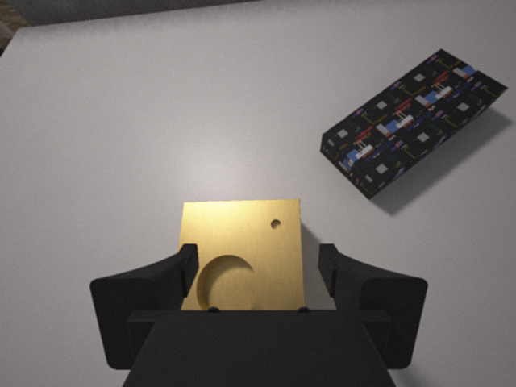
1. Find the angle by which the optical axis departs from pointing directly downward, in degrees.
23
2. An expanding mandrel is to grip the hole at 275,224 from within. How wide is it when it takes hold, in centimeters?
1
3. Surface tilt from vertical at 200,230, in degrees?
90
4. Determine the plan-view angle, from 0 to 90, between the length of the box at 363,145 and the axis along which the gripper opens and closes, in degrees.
35
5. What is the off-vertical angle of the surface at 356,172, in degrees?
1
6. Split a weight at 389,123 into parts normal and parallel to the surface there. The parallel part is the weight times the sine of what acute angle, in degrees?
0
